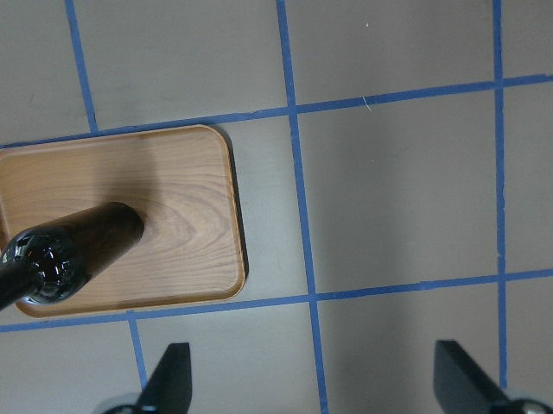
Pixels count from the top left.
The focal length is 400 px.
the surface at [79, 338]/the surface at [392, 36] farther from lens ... the surface at [79, 338]
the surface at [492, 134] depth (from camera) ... 47.7 cm
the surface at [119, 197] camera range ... 50.3 cm
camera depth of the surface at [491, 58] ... 46.1 cm
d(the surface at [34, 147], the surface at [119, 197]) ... 11.9 cm
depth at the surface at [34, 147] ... 49.4 cm
